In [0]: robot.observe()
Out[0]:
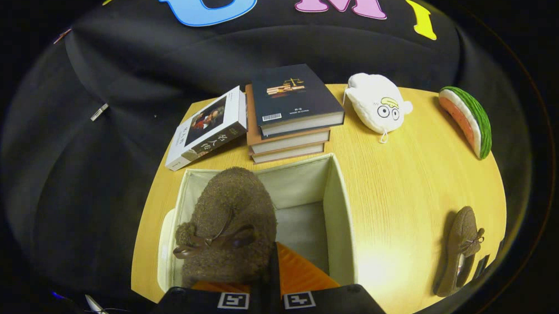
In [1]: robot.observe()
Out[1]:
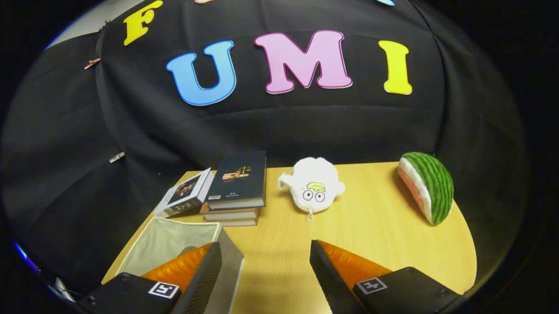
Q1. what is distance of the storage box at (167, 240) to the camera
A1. It's roughly 34.4 cm from the lens.

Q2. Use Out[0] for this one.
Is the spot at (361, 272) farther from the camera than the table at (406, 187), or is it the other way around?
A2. The table at (406, 187), it's more distant.

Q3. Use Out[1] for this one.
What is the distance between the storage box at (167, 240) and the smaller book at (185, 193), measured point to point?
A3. Approximately 23.5 cm.

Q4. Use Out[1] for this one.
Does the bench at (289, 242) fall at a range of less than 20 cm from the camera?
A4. No

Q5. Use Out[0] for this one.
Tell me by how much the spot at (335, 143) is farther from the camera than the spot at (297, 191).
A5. My estimate is 16.2 cm.

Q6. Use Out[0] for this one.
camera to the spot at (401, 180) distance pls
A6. Close to 33.7 cm.

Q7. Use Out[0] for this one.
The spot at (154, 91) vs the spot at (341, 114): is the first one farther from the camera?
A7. Yes

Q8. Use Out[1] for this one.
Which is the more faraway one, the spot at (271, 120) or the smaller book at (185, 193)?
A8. The spot at (271, 120) is the farther one.

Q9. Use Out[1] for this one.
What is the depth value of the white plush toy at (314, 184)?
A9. I'd say 50.1 cm.

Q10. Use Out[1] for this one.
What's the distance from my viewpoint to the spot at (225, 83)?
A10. About 70.3 cm from the camera.

